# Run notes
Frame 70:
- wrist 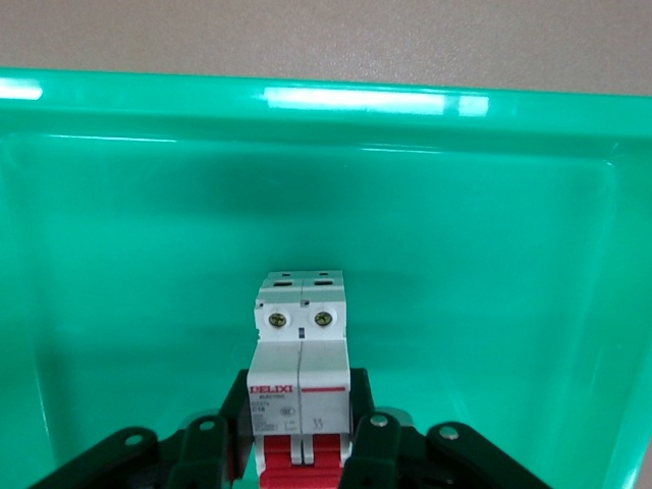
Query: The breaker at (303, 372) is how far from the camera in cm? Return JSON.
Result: {"value_cm": 14.0}
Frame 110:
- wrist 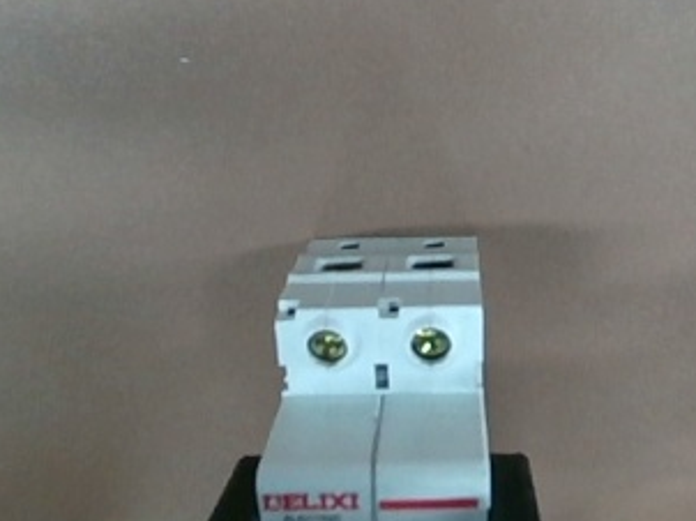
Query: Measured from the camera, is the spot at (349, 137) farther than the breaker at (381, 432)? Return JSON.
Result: {"value": true}
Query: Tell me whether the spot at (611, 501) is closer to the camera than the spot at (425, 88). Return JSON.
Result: {"value": false}
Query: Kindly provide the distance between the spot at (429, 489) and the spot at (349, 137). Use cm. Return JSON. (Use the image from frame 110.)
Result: {"value_cm": 7.8}
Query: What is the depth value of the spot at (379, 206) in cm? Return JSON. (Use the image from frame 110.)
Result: {"value_cm": 19.1}
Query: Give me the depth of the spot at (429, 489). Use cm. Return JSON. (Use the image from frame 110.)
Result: {"value_cm": 13.9}
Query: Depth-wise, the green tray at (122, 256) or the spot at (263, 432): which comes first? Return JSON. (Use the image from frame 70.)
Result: {"value": "spot at (263, 432)"}
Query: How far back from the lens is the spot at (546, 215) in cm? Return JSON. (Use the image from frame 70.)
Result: {"value_cm": 18.6}
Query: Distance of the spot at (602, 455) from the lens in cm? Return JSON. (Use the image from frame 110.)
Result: {"value_cm": 20.6}
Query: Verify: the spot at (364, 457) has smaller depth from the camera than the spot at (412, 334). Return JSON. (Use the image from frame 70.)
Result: {"value": true}
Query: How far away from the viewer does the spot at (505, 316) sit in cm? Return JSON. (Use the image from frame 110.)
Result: {"value_cm": 19.7}
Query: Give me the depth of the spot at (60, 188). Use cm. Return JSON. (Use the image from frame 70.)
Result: {"value_cm": 18.3}
